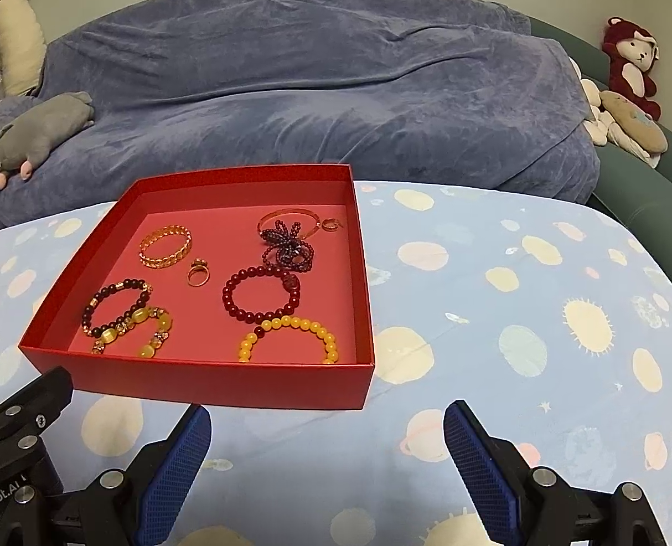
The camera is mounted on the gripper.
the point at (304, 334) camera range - 24 centimeters
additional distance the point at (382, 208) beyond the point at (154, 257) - 7 centimeters
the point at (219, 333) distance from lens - 24 centimeters
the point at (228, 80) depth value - 100 centimeters
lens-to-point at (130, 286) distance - 27 centimeters
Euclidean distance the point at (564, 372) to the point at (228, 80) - 120 centimeters
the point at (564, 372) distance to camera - 22 centimeters
